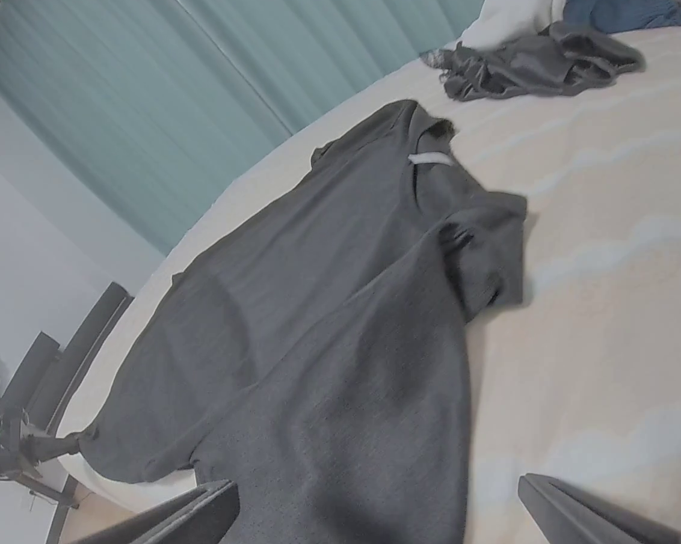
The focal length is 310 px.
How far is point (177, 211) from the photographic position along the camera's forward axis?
2.290 m

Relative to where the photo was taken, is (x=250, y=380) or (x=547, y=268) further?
(x=250, y=380)

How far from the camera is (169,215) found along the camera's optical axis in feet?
7.638

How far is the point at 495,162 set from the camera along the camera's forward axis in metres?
0.211

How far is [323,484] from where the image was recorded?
99mm

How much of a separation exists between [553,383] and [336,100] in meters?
1.748

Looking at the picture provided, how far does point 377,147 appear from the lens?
365 millimetres

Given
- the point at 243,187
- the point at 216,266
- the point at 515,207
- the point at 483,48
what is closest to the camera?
the point at 515,207

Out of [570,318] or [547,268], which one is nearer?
[570,318]

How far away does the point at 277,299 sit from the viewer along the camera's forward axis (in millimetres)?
250

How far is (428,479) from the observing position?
8.7 cm

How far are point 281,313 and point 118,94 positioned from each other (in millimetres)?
2314

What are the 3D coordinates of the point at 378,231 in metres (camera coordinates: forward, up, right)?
(0.228, 0.030, 0.027)

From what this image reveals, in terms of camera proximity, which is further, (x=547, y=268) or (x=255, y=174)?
(x=255, y=174)

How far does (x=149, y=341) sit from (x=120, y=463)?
0.236 meters

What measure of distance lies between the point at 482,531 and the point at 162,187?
257.2 cm

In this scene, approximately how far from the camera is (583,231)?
120 mm

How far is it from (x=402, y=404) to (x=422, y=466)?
2.5cm

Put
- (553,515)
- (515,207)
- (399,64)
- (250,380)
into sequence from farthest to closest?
1. (399,64)
2. (250,380)
3. (515,207)
4. (553,515)

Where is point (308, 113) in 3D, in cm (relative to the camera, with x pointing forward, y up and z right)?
(163.6, 85.5, -17.6)

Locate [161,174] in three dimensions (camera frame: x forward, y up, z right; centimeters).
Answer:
(206.3, 71.8, -125.6)

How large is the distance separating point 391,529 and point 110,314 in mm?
2683

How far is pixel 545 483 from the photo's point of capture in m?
0.063
